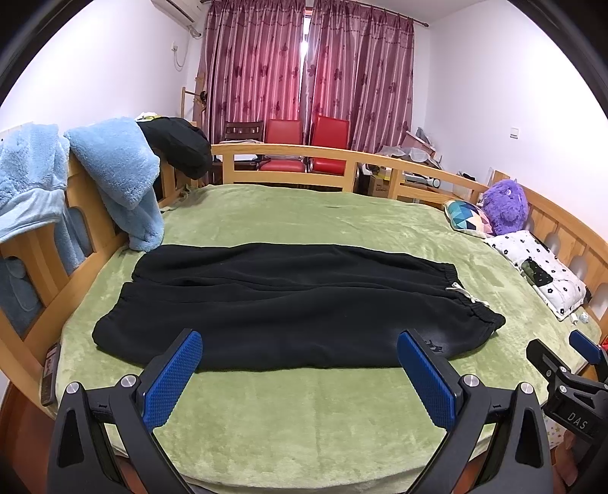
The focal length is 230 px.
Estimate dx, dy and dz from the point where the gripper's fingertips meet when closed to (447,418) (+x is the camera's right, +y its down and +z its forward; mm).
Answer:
(53, 20, -73)

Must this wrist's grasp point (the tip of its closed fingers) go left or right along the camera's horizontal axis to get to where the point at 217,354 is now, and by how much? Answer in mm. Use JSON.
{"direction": "left", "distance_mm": 143}

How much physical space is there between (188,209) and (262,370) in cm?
84.0

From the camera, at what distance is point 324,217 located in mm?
952

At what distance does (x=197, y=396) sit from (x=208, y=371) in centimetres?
5.5

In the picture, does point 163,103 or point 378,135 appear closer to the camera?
point 163,103

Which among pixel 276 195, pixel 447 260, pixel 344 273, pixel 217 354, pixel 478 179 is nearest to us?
pixel 217 354

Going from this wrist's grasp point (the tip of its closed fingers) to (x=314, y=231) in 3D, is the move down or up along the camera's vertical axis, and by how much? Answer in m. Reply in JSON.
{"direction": "up", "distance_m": 0.153}

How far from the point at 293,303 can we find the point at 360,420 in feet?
0.844

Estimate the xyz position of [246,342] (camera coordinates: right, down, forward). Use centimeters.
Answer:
(-9.6, 14.0, 40.0)

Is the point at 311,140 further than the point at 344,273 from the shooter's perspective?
Yes

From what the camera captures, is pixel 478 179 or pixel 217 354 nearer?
pixel 217 354

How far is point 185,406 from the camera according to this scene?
285 millimetres

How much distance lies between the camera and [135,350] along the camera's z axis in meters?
0.341

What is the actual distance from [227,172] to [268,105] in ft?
4.718

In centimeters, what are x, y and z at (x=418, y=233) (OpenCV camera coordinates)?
(51.7, -13.7, 92.3)

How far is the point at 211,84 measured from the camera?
1.814m

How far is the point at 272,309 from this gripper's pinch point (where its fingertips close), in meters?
0.332

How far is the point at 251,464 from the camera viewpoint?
23.2 cm

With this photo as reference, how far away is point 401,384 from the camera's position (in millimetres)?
353

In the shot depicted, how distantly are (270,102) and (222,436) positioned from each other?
8.558 ft

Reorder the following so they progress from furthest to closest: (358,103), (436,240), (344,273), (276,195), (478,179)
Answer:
(358,103)
(478,179)
(276,195)
(436,240)
(344,273)

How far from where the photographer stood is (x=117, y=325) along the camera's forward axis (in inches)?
14.36

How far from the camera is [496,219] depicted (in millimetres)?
1056

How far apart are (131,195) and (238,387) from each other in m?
0.560

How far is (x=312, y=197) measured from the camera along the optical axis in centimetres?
111.7

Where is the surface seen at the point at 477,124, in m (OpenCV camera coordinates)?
(1.532, -1.214, 1.292)
